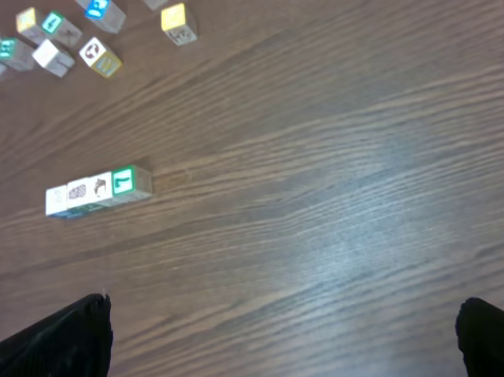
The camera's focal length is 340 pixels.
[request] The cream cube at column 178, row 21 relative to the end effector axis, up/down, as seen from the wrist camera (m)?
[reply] 0.084 meters up
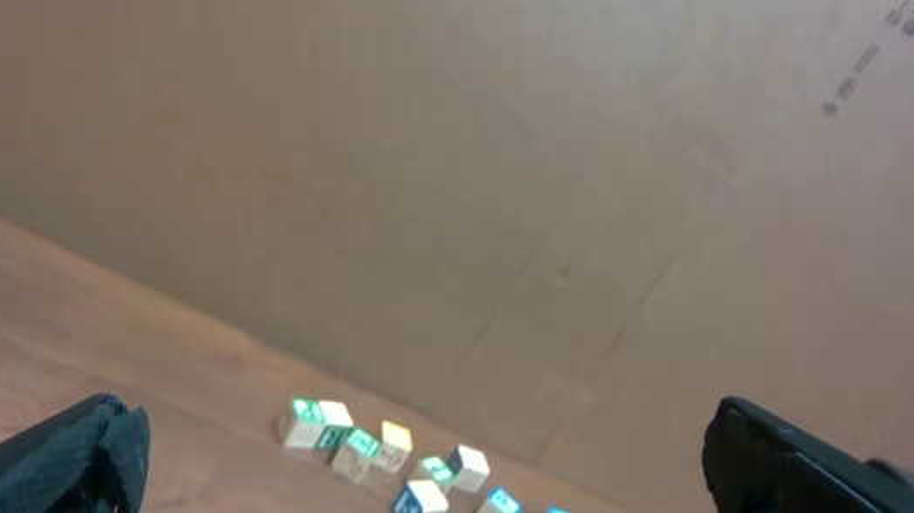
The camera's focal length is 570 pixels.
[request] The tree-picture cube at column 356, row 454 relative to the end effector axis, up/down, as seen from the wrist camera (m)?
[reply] 0.321 meters down
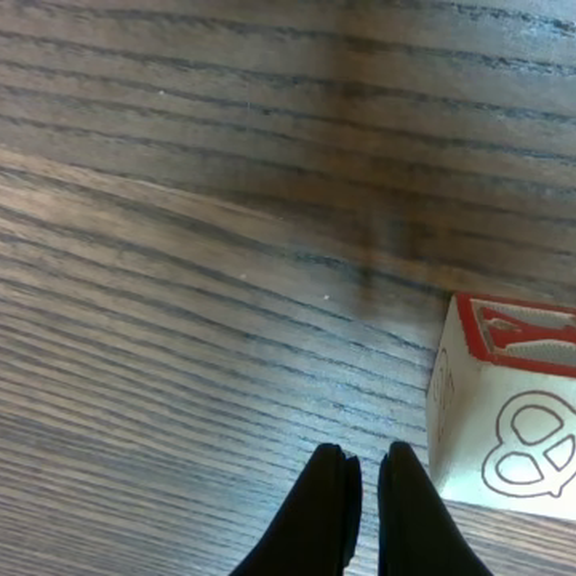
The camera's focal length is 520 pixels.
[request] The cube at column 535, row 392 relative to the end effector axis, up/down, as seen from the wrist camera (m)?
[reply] 0.019 meters up
